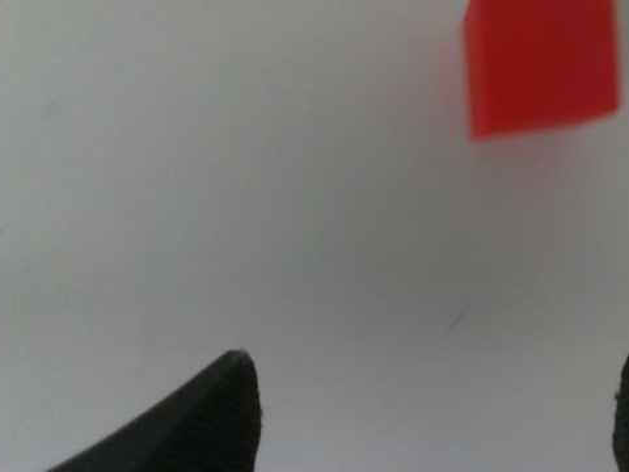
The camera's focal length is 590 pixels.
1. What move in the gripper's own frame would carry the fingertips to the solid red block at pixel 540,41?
right 4.0 cm, up 6.5 cm and forward 11.6 cm
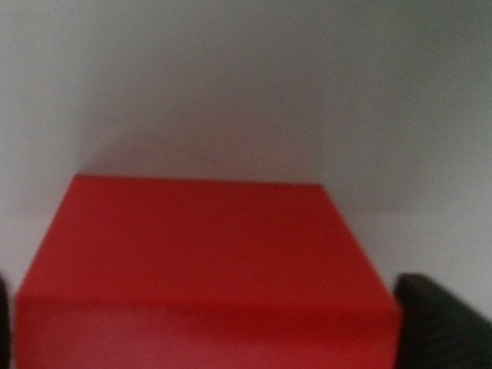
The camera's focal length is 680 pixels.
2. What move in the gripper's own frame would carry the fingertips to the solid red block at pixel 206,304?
right 0.0 cm, up 2.1 cm and back 2.5 cm
